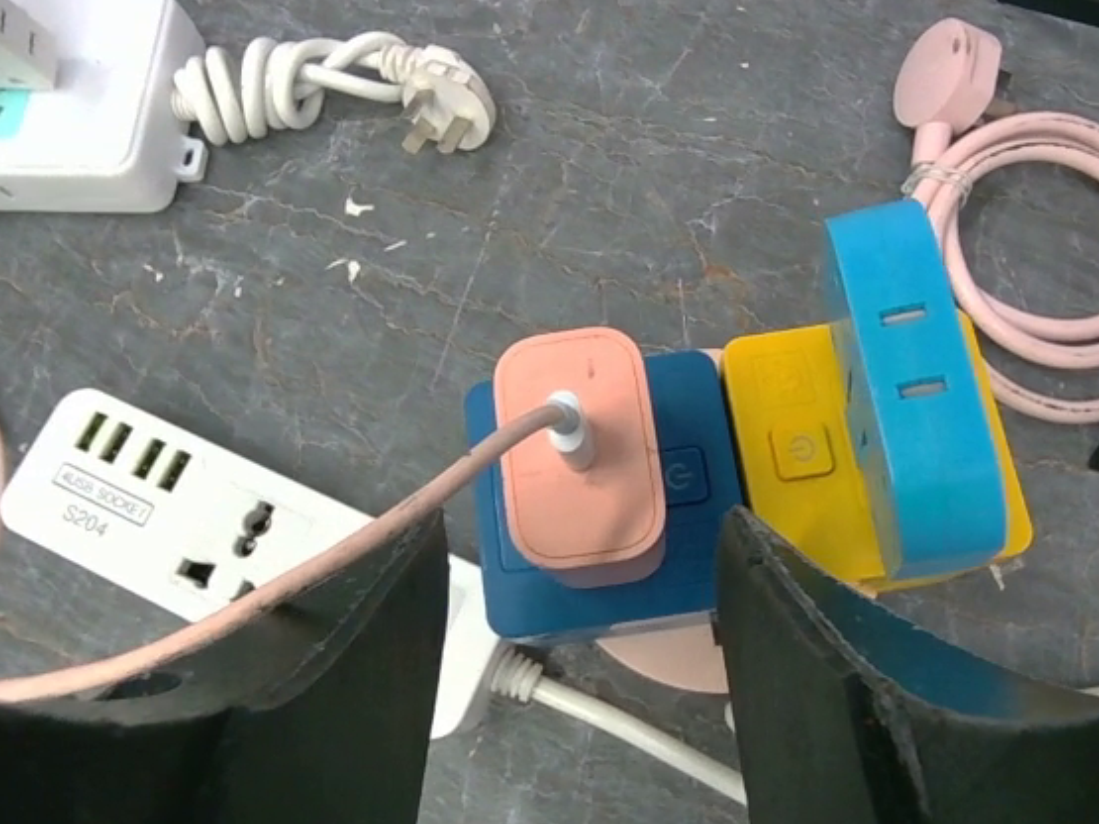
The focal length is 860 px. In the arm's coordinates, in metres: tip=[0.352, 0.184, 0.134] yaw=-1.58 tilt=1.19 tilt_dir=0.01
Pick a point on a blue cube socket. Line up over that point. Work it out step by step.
Blue cube socket: pixel (923, 442)
Spot straight below the gripper: (580, 522)
Offset right in the image ~ 0.054 m
Offset up in the image ~ 0.007 m
Image right, in the arm's axes = (cos(yaw), sin(yaw)) = (cos(-1.58), sin(-1.58)) = (-0.009, -1.000)
Image up, in the arm's axes = (-sin(yaw), cos(yaw)) = (1.000, -0.009)
Move = offset right * image right + offset up * image up = 0.054 * (-0.009, -1.000) + 0.007 * (1.000, -0.009) = (0.007, -0.054) m
New position = tip + move = (0.352, 0.184) + (0.007, -0.054) = (0.359, 0.130) m
Distance to move = sqrt(0.007**2 + (-0.054)**2) = 0.054 m
Lined up before moving (within 0.02 m)? 0.054 >= 0.02, so no
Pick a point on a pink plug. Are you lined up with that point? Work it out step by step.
Pink plug: pixel (947, 76)
Spot straight below the gripper: (580, 522)
Offset right in the image ~ 0.116 m
Offset up in the image ~ 0.166 m
Image right, in the arm's axes = (cos(yaw), sin(yaw)) = (cos(-1.58), sin(-1.58)) = (-0.009, -1.000)
Image up, in the arm's axes = (-sin(yaw), cos(yaw)) = (1.000, -0.009)
Move = offset right * image right + offset up * image up = 0.116 * (-0.009, -1.000) + 0.166 * (1.000, -0.009) = (0.165, -0.117) m
New position = tip + move = (0.352, 0.184) + (0.165, -0.117) = (0.517, 0.067) m
Distance to move = sqrt(0.165**2 + (-0.117)**2) = 0.202 m
Lined up (within 0.02 m)? 0.202 >= 0.02, so no
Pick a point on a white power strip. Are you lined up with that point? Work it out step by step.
White power strip: pixel (147, 504)
Spot straight below the gripper: (580, 522)
Offset right in the image ~ -0.135 m
Offset up in the image ~ 0.026 m
Image right, in the arm's axes = (cos(yaw), sin(yaw)) = (cos(-1.58), sin(-1.58)) = (-0.009, -1.000)
Image up, in the arm's axes = (-sin(yaw), cos(yaw)) = (1.000, -0.009)
Move = offset right * image right + offset up * image up = -0.135 * (-0.009, -1.000) + 0.026 * (1.000, -0.009) = (0.027, 0.135) m
New position = tip + move = (0.352, 0.184) + (0.027, 0.135) = (0.379, 0.319) m
Distance to move = sqrt(0.027**2 + 0.135**2) = 0.138 m
Lined up (within 0.02 m)? 0.138 >= 0.02, so no
